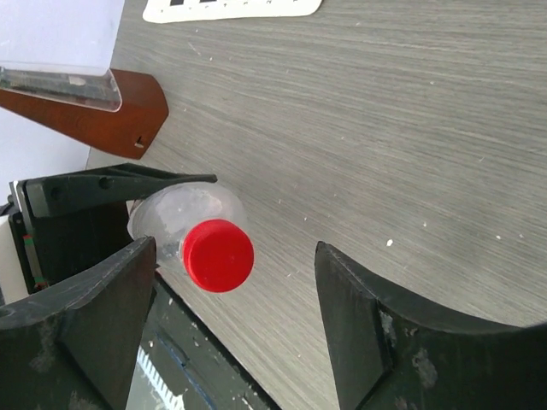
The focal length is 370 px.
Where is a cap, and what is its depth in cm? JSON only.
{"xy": [218, 254], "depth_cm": 16.4}
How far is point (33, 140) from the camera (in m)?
0.698
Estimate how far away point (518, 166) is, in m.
0.225
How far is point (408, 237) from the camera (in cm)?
27.1
